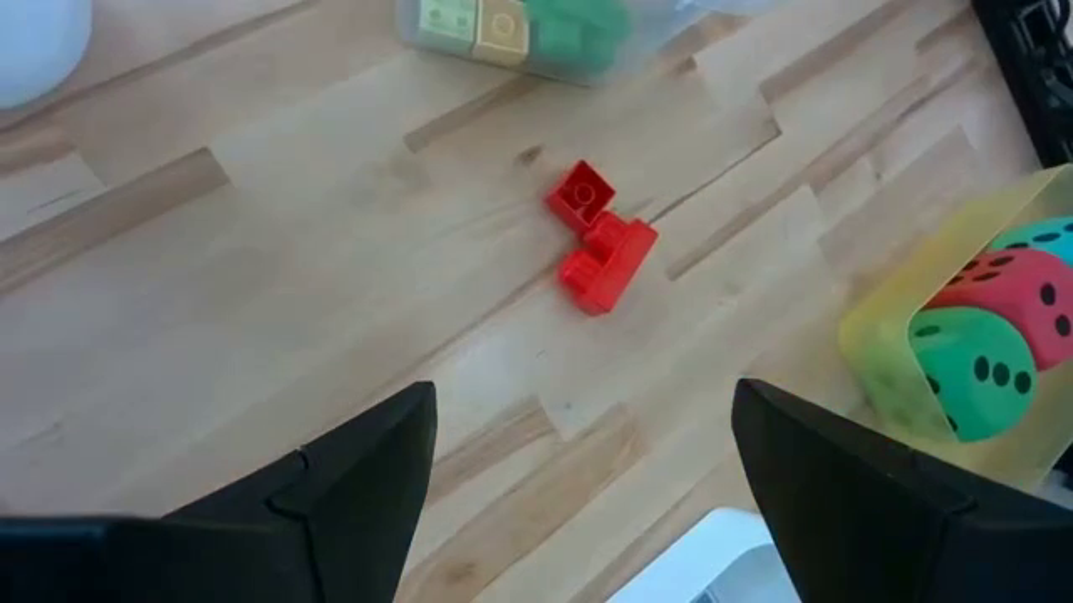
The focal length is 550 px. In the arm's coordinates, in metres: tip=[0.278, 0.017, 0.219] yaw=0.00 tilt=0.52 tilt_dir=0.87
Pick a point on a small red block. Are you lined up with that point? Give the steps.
Small red block: pixel (579, 198)
Where the gripper would land: (426, 351)
Error right in the picture ≈ 0.096 m
Error up in the picture ≈ 0.099 m
Picture right, in the arm's axes = (cos(yaw), sin(yaw)) = (cos(0.00), sin(0.00)) = (1.000, 0.000)
Picture up, in the arm's axes = (-sin(yaw), cos(yaw)) = (0.000, 1.000)
Move = error right × picture right + error up × picture up = 0.096 × (1.000, 0.000) + 0.099 × (0.000, 1.000) = (0.096, 0.099) m
New position = tip + move = (0.278, 0.017) + (0.096, 0.099) = (0.374, 0.116) m
Length of the move = √(0.096² + 0.099²) = 0.138 m
Lined up (within 0.02 m)? 0.138 ≥ 0.02, so no
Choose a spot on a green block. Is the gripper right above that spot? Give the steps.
Green block: pixel (974, 354)
Where the gripper would land: (426, 351)
Error right in the picture ≈ 0.373 m
Error up in the picture ≈ -0.005 m
Picture right, in the arm's axes = (cos(yaw), sin(yaw)) = (cos(0.00), sin(0.00)) = (1.000, 0.000)
Picture up, in the arm's axes = (-sin(yaw), cos(yaw)) = (0.000, 1.000)
Move = error right × picture right + error up × picture up = 0.373 × (1.000, 0.000) + (-0.005) × (0.000, 1.000) = (0.373, -0.005) m
New position = tip + move = (0.278, 0.017) + (0.373, -0.005) = (0.651, 0.012) m
Length of the move = √(0.373² + (-0.005)²) = 0.373 m
Lined up (within 0.02 m)? 0.373 ≥ 0.02, so no
